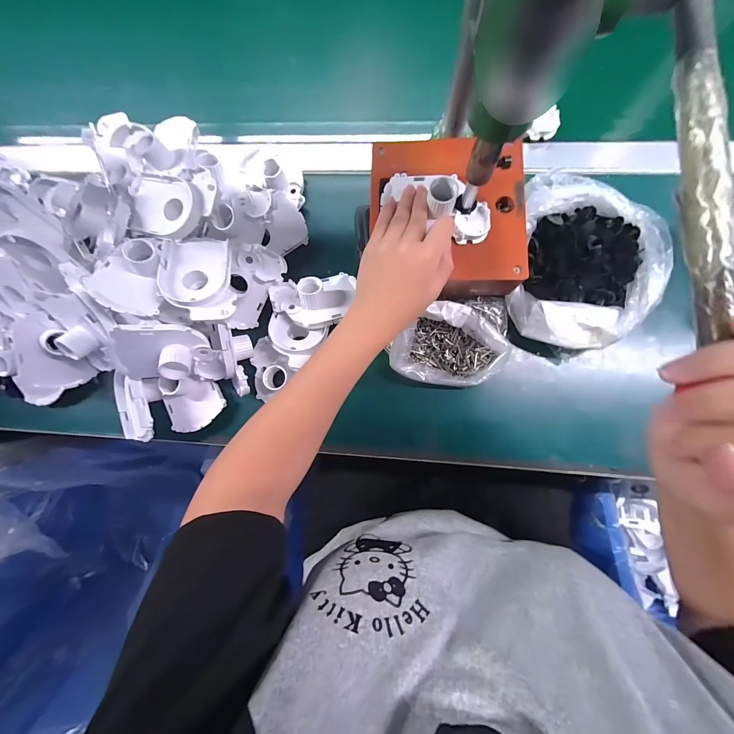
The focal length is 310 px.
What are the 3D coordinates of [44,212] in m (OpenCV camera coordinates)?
(-0.339, -0.163, 0.328)

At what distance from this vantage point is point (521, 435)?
1.144 feet

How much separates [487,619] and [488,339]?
24.2cm

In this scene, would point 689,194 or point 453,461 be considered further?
point 453,461

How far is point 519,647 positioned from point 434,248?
0.282m

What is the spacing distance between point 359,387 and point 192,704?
262mm

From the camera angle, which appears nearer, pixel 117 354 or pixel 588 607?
pixel 588 607

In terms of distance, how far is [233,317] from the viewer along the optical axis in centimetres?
36.3

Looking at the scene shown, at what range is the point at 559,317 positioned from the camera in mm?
316

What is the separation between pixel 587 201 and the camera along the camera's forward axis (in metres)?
0.344

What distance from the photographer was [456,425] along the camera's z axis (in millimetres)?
364

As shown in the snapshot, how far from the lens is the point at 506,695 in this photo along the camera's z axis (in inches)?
7.09

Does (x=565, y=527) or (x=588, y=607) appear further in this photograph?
(x=565, y=527)

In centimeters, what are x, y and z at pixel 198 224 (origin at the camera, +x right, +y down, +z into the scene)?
(-17.2, -14.5, 31.9)

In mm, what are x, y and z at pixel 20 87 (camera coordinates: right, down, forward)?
(-861, -695, 776)

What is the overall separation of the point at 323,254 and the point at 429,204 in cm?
14.5

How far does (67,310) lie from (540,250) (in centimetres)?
49.6

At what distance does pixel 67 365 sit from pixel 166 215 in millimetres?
208

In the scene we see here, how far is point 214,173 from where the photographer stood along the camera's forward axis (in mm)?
356

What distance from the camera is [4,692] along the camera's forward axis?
1.623 ft

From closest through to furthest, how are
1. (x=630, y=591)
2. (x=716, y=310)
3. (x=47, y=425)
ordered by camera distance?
(x=716, y=310), (x=630, y=591), (x=47, y=425)

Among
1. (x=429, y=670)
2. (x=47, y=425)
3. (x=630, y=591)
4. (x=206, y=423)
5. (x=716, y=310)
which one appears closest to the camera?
(x=716, y=310)

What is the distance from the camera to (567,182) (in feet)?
1.139
